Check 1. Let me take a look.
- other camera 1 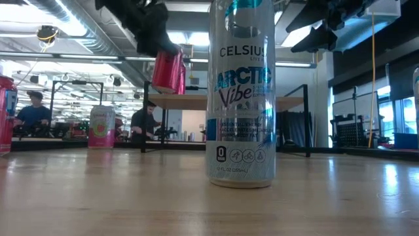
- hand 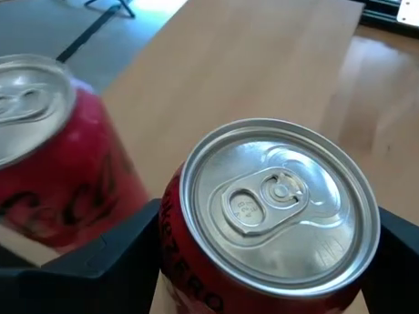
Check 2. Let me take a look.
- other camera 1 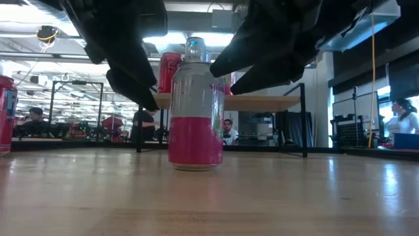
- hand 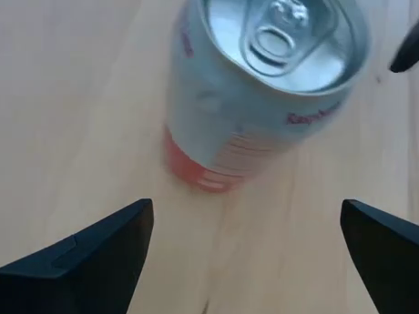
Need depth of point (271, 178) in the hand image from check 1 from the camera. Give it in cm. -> Roughly 8.4 cm from the viewpoint.
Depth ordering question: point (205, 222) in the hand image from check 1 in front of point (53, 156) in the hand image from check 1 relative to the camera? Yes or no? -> yes
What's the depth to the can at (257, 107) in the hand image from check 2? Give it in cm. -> The depth is 9.3 cm.
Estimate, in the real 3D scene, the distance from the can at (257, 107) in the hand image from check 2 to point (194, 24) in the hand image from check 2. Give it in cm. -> I'd say 3.2 cm.
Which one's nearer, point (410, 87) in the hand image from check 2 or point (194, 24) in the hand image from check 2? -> It's point (194, 24) in the hand image from check 2.
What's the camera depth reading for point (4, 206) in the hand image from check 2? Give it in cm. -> It's roughly 16.8 cm from the lens.
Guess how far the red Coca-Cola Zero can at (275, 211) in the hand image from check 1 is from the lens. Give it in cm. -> 7.7 cm, roughly.
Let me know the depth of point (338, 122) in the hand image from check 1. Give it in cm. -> Around 43.6 cm.
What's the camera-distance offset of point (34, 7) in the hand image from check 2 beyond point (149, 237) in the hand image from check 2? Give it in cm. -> Point (34, 7) in the hand image from check 2 is 10.5 cm farther back.
